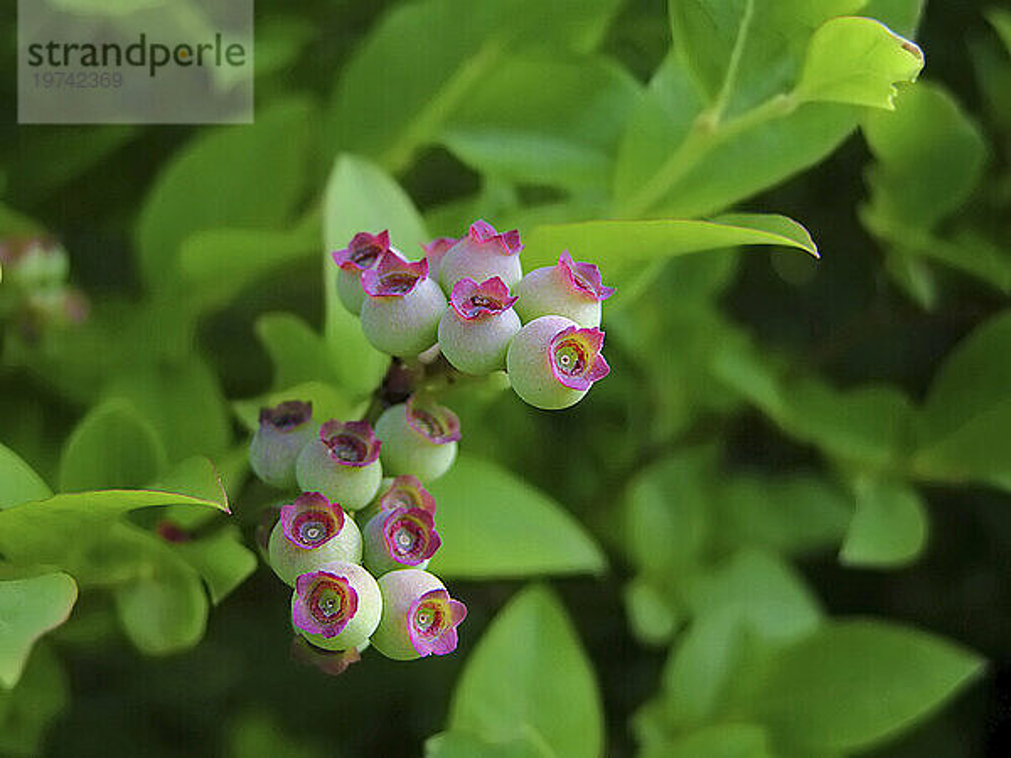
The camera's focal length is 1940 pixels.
depth of the green leaf at pixel (656, 241)
Give it in millimeters. Reply in plain English.
The green leaf at pixel (656, 241) has a depth from the camera of 180 millimeters.
Quick one: depth of the spot at (920, 447)? Give it in millimeters. Reply in plain English.
The photo places the spot at (920, 447) at a depth of 250 millimeters.
From the dark green leaf at pixel (860, 684), how far is the green leaf at pixel (656, 241)? Give it in millimeters. Reply in plain English.
The vector from the dark green leaf at pixel (860, 684) to the green leaf at pixel (656, 241) has a length of 85 millimeters.
For this image, is the camera closer to the dark green leaf at pixel (860, 684) or not, when compared with the unripe blueberry at pixel (401, 307)?
No
How far into the scene is the blueberry cluster at pixel (415, 433), counting from the camera? Give it in millimeters. Reply in plain English.
In camera coordinates, the blueberry cluster at pixel (415, 433) has a depth of 178 millimeters.
